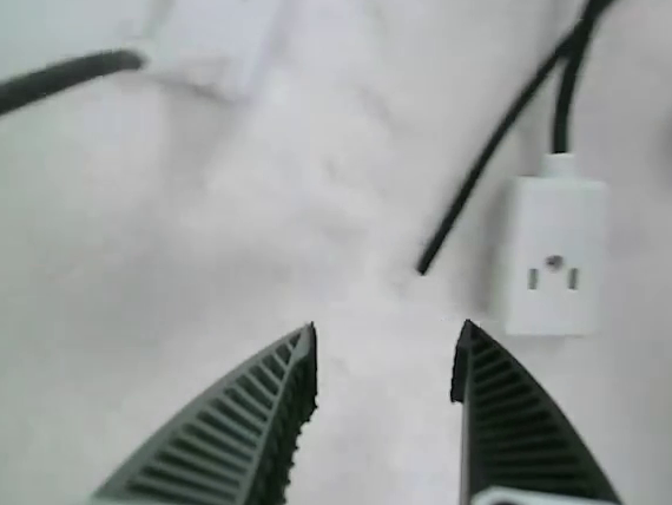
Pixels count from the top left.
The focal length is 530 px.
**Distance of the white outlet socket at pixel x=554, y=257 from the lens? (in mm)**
Approximately 161 millimetres.

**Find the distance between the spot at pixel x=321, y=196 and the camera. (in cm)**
Maybe 16 centimetres.

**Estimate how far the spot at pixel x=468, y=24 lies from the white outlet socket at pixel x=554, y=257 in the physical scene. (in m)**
It comes to 0.07 metres.

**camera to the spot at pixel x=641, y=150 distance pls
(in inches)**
6 inches or so.

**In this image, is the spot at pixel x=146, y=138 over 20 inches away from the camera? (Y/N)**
N

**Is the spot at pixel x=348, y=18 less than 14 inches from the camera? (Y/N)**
Y

